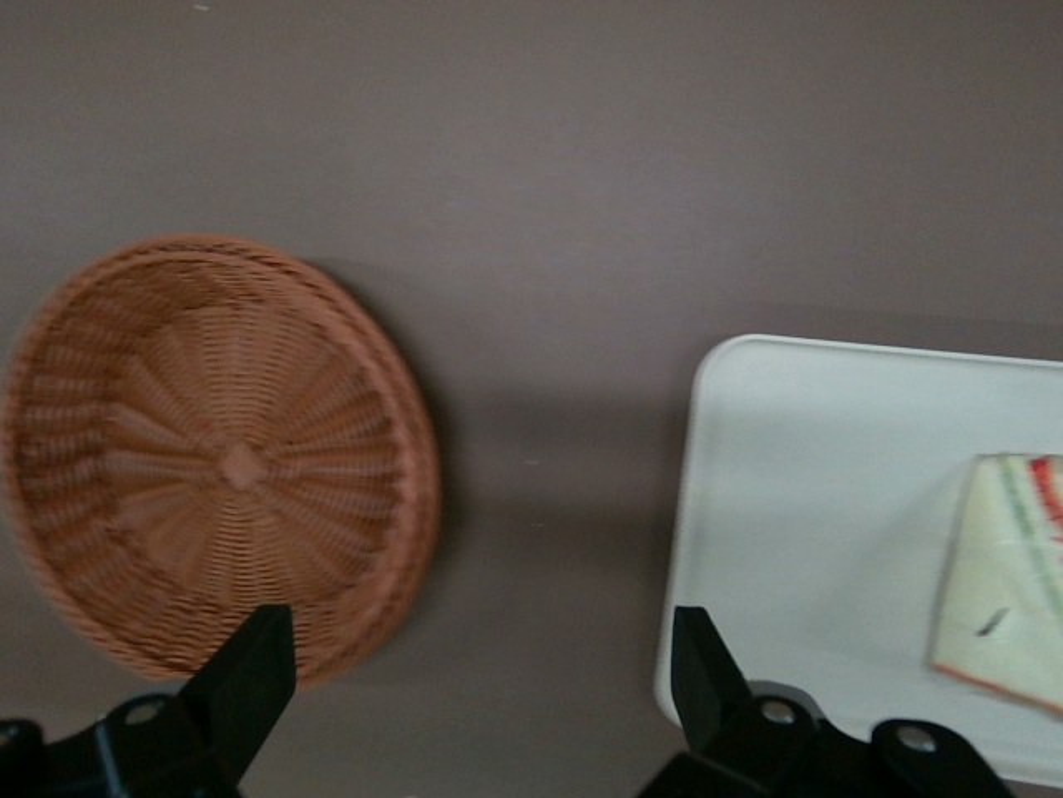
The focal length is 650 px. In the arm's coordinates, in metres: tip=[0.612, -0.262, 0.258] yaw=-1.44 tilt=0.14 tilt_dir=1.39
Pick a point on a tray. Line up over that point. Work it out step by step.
Tray: at (832, 449)
Where the gripper would land: (566, 438)
Error right in the image ≈ 0.166 m
Error up in the image ≈ -0.005 m
Image right, in the arm's axes = (cos(yaw), sin(yaw)) = (cos(-1.44), sin(-1.44)) = (0.130, -0.991)
Image up, in the arm's axes = (-sin(yaw), cos(yaw)) = (0.991, 0.130)
Move = error right * image right + error up * image up = 0.166 * (0.130, -0.991) + (-0.005) * (0.991, 0.130) = (0.017, -0.165) m
Goal = tip + move = (0.612, -0.262) + (0.017, -0.165) = (0.629, -0.427) m
Length of the move = sqrt(0.017^2 + (-0.165)^2) = 0.166 m
Lined up to begin with (within 0.02 m)? 0.166 >= 0.02, so no
